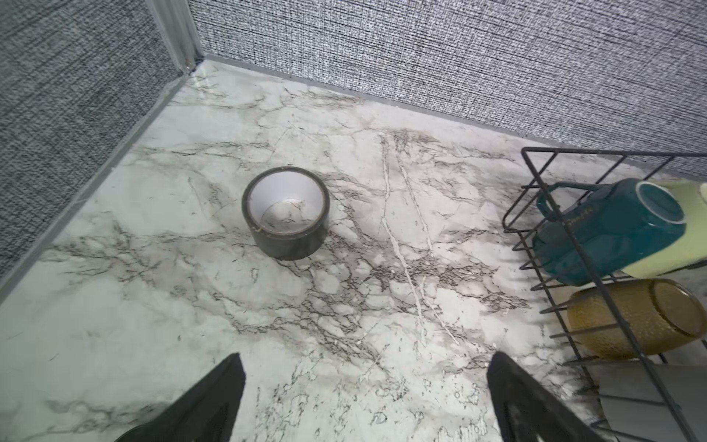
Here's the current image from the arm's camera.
Which way across the photo must the black tape roll be dragged so that it reaches the teal mug? Answer right or left.

right

Check this for me: is the black tape roll narrower than 5.1 cm?

no

